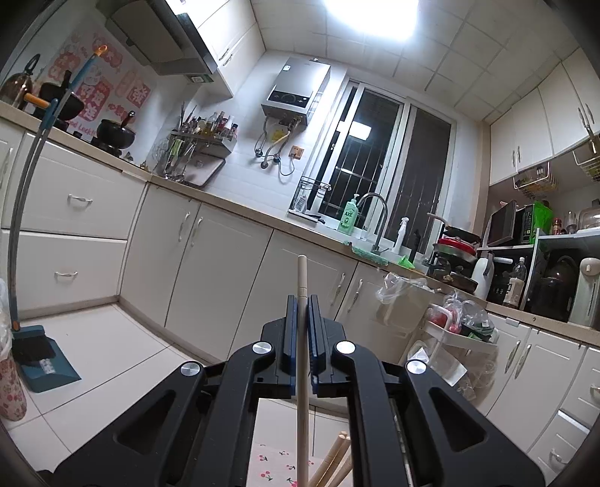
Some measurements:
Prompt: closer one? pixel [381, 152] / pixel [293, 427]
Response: Pixel [293, 427] is the nearer one.

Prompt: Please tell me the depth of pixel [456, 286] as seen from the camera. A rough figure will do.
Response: The depth is 35 in.

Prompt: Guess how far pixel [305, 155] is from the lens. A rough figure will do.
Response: Estimated at 60 in.

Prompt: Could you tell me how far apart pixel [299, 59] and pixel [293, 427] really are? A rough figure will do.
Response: Estimated: 91 in.

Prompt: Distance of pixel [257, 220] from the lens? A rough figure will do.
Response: Depth: 38 in.

